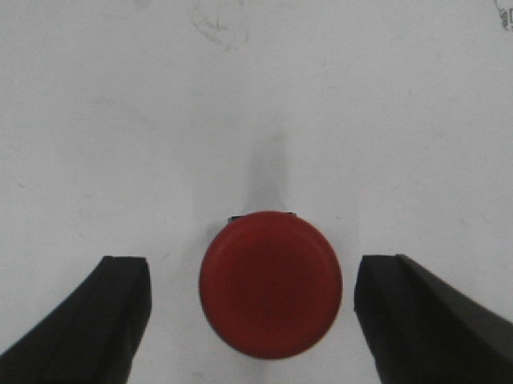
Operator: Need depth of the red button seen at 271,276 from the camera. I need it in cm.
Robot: 11.2cm
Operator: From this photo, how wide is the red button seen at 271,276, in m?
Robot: 0.041m
